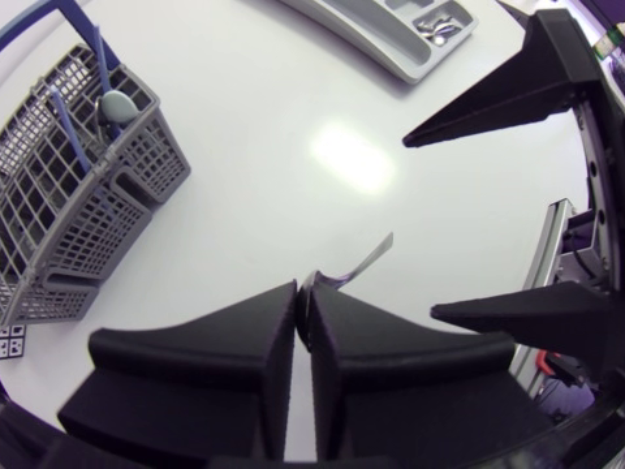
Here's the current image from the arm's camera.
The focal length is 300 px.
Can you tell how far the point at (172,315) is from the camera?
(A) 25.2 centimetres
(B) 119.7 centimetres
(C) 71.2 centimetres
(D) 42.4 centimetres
A
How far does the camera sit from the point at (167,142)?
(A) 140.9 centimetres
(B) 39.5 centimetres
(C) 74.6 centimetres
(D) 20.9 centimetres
D
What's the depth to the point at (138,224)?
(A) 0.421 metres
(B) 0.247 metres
B
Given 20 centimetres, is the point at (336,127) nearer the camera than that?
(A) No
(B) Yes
A
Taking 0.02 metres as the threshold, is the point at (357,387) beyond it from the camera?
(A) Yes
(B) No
A
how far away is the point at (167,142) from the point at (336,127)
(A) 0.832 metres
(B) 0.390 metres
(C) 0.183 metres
C
